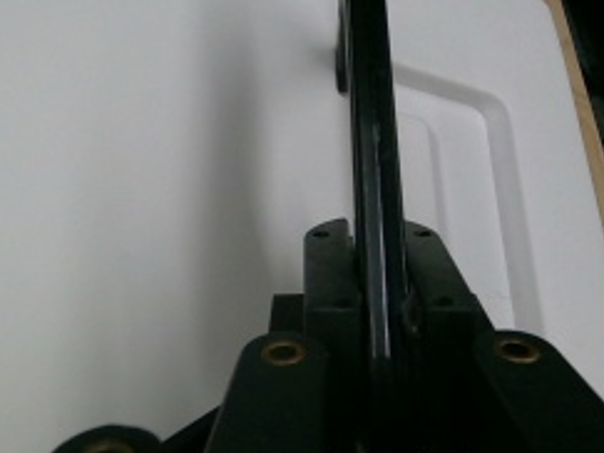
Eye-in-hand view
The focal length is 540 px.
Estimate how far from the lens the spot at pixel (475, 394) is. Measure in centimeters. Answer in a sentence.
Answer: The spot at pixel (475, 394) appears at a camera distance of 6.9 centimeters.
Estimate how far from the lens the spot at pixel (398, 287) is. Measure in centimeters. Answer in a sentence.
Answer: The spot at pixel (398, 287) appears at a camera distance of 8.5 centimeters.
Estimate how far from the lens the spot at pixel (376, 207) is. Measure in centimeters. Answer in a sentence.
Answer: The spot at pixel (376, 207) appears at a camera distance of 8.8 centimeters.
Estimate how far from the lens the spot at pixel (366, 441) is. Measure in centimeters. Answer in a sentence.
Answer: The spot at pixel (366, 441) appears at a camera distance of 7.8 centimeters.
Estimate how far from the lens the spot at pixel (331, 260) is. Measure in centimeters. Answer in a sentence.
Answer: The spot at pixel (331, 260) appears at a camera distance of 9.5 centimeters.
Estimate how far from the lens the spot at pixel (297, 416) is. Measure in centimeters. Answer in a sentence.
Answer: The spot at pixel (297, 416) appears at a camera distance of 6.1 centimeters.
